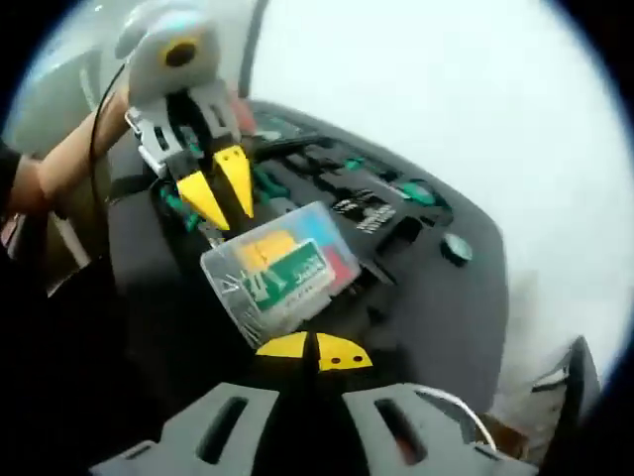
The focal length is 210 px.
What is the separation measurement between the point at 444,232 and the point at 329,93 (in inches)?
24.24

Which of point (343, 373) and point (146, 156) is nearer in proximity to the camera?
point (343, 373)

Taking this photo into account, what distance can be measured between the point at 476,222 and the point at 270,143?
17.70 inches

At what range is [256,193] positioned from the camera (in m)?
0.226

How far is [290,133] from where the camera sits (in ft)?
1.324

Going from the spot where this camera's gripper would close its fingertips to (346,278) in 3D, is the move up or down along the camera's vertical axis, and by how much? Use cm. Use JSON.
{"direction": "up", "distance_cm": 2.3}

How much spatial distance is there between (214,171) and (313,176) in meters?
0.159

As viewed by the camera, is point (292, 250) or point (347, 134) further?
point (347, 134)

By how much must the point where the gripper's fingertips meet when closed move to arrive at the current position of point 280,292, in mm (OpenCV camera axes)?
(-34, -19, 9)

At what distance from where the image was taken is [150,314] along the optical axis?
112 mm

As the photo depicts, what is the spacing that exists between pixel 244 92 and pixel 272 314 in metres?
1.143

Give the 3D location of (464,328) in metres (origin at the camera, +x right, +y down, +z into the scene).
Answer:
(0.166, 0.101, 0.173)

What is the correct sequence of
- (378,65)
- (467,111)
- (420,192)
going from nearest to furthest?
(420,192) < (467,111) < (378,65)

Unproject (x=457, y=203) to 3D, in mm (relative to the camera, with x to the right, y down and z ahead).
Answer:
(322, -77, 391)

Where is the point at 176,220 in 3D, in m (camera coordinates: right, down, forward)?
(-0.138, -0.017, 0.176)

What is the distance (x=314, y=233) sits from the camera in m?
0.164

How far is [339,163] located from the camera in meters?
0.333

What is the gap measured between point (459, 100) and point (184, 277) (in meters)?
0.655

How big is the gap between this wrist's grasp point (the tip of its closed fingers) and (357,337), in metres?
0.026

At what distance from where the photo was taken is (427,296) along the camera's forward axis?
197mm

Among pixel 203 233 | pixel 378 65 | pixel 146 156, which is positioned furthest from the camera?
pixel 378 65

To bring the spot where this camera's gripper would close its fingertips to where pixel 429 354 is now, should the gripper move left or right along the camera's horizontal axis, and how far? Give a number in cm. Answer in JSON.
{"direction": "right", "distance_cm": 9.4}

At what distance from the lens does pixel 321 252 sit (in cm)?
16.2

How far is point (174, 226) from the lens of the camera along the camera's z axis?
0.172 m

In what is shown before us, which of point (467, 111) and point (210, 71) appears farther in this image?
point (467, 111)

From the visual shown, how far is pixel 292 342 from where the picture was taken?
93 mm

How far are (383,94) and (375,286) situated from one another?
59.2cm
